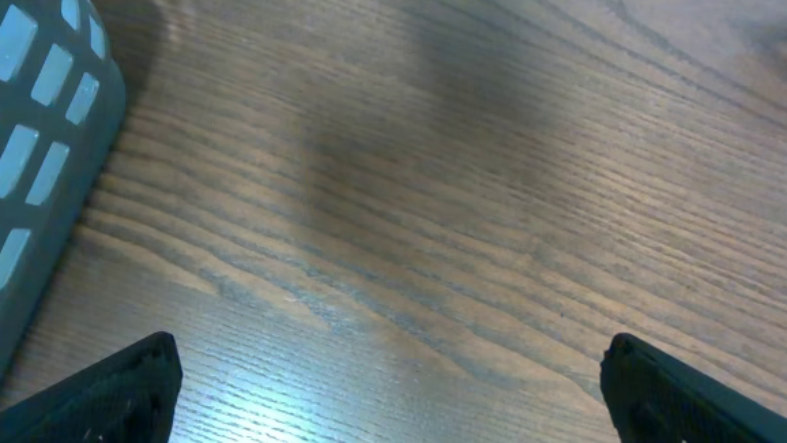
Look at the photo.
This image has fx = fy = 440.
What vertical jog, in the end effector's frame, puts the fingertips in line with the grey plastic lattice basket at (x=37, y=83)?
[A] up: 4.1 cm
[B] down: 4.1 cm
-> A
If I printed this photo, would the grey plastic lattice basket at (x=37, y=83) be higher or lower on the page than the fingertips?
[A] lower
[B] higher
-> B
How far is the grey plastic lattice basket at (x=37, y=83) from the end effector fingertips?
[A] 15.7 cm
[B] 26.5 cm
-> A
